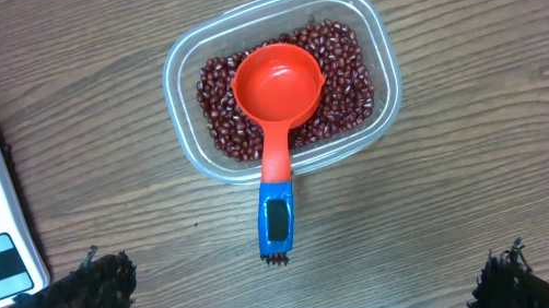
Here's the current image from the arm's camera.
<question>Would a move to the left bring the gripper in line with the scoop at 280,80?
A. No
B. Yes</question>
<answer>B</answer>
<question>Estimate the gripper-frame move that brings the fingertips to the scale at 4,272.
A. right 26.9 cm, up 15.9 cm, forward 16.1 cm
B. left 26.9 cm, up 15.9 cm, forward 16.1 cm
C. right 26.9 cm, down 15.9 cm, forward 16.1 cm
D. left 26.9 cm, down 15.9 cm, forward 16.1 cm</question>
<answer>D</answer>
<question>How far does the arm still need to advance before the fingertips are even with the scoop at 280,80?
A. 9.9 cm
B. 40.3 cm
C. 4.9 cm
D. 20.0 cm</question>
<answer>D</answer>
